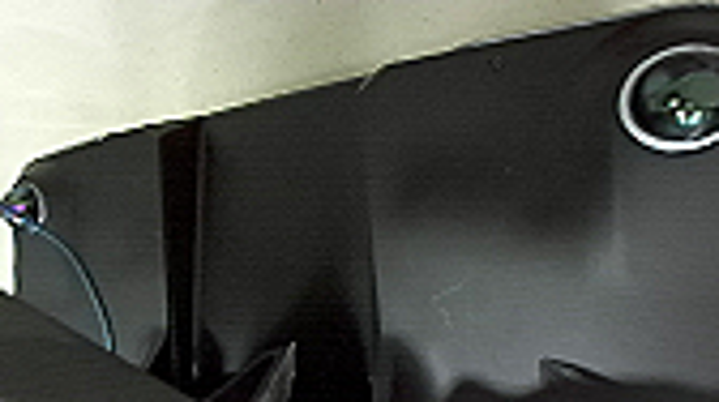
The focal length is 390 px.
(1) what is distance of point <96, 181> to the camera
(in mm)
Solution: 368 millimetres.
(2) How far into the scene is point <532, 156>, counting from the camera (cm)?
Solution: 22.6 centimetres.
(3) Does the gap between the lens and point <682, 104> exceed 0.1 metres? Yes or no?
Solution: Yes.
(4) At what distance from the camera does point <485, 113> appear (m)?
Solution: 0.235 metres.
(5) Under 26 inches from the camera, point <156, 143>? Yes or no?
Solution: Yes.
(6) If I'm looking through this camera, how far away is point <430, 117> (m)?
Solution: 0.247 metres.
